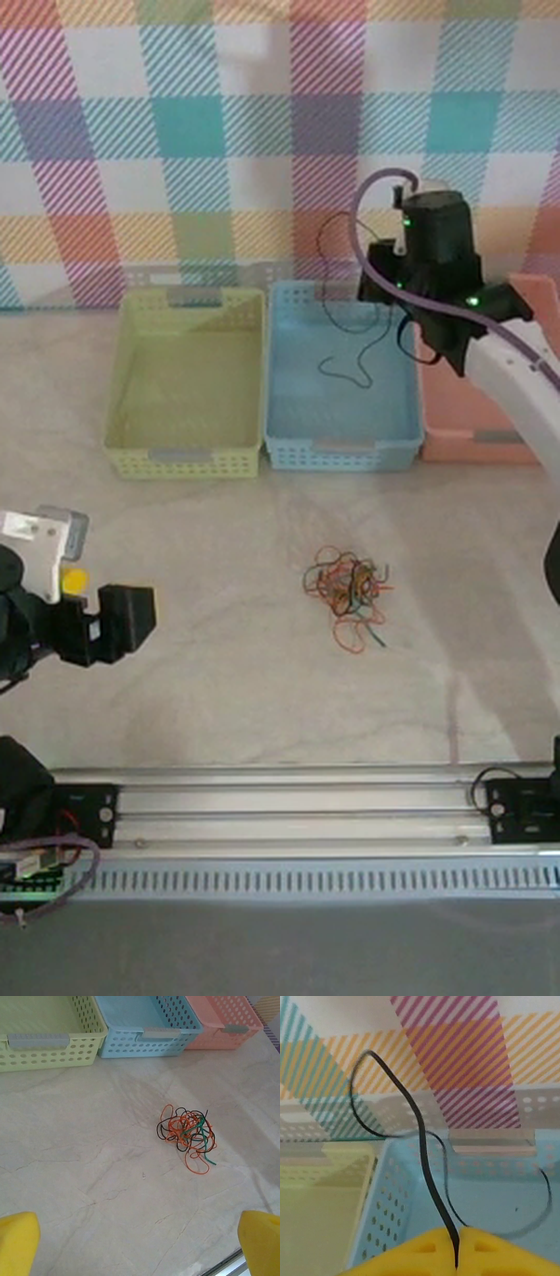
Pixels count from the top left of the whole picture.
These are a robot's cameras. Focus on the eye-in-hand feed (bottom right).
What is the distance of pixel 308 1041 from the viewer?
1.192ft

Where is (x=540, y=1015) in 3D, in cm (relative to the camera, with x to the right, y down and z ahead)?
(9.7, -9.7, 28.4)

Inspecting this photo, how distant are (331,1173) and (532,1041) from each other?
263 mm

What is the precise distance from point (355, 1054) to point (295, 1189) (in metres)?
0.20

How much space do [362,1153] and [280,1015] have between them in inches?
5.92

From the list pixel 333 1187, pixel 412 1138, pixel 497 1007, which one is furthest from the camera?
pixel 333 1187

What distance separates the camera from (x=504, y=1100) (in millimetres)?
384

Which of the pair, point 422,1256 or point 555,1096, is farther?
point 555,1096

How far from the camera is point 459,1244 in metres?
0.08

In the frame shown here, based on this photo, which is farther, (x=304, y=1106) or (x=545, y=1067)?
(x=304, y=1106)

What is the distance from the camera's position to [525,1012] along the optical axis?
0.28 m

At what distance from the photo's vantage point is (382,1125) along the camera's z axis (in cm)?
47.1

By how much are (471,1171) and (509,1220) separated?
0.06m

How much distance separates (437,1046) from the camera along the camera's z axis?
1.102 ft

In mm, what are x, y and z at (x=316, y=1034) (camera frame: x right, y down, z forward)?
(-98, -97, 352)

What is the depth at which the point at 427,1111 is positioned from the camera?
427 mm

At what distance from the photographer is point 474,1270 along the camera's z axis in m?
0.07

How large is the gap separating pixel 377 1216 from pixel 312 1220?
13.4 centimetres

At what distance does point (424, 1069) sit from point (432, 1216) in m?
0.15

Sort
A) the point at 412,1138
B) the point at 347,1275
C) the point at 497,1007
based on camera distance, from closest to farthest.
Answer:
the point at 347,1275 < the point at 497,1007 < the point at 412,1138

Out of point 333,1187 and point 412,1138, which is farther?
point 333,1187

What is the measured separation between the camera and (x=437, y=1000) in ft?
0.95

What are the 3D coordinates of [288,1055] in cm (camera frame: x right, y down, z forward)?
(-13.6, -8.4, 38.8)
